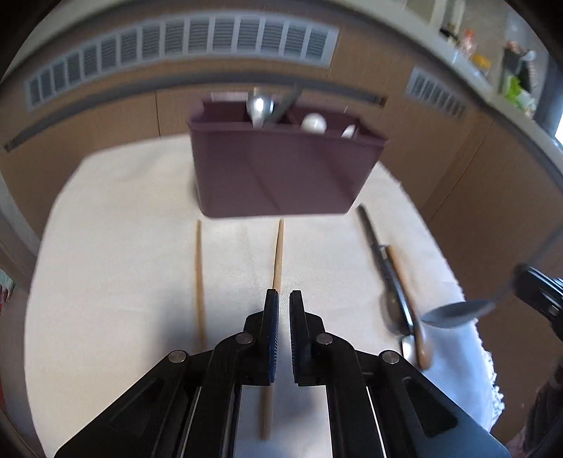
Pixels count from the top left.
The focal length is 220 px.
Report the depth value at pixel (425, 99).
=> Around 0.353 m.
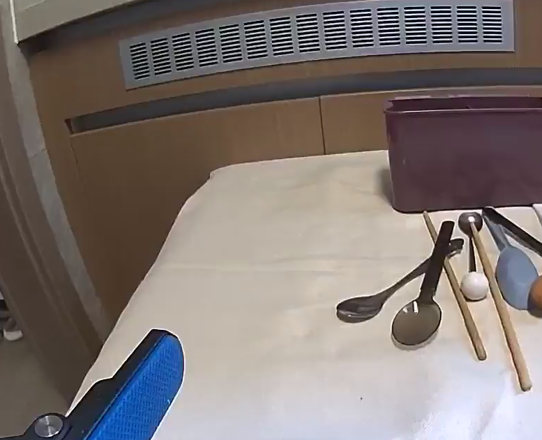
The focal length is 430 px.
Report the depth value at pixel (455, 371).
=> Around 0.235 m.
